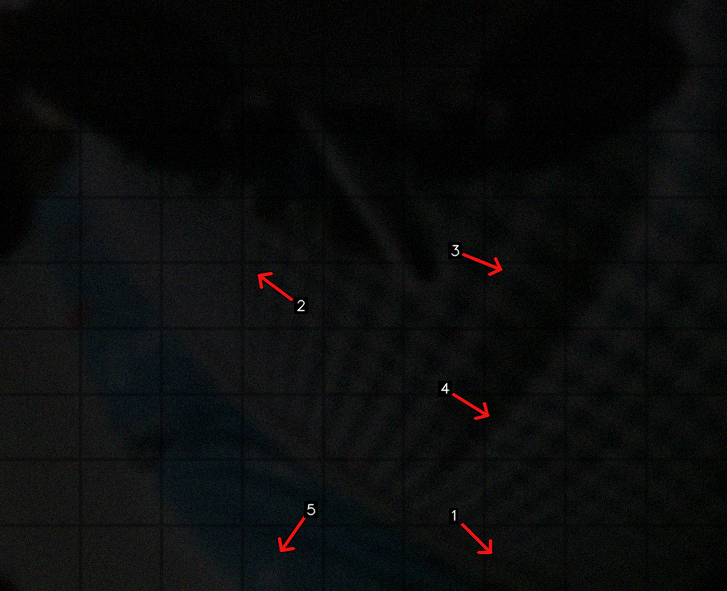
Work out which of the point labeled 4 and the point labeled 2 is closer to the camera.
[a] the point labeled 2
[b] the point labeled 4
b
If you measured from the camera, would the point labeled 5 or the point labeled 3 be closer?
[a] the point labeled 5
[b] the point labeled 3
b
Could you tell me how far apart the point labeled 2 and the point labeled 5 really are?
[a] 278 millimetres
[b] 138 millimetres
a
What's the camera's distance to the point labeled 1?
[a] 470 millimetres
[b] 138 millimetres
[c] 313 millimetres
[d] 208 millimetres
d
